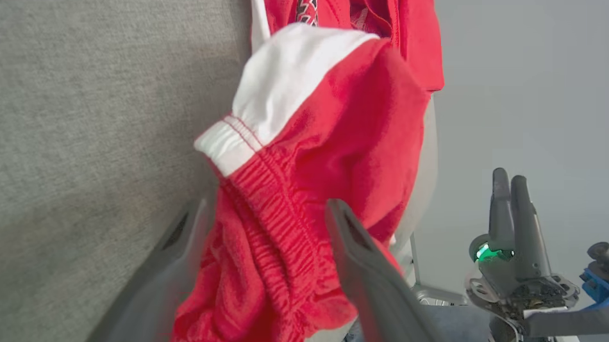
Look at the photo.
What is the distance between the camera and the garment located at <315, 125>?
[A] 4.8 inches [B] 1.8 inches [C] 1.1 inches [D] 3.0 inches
A

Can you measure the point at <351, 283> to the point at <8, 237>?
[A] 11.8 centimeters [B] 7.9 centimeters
A

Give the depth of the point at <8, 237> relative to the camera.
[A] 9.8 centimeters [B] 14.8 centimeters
A

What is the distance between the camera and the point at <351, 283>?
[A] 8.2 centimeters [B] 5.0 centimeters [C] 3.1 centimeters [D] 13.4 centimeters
A

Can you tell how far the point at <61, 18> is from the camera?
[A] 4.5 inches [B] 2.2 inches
A

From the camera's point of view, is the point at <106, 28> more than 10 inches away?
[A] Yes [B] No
B

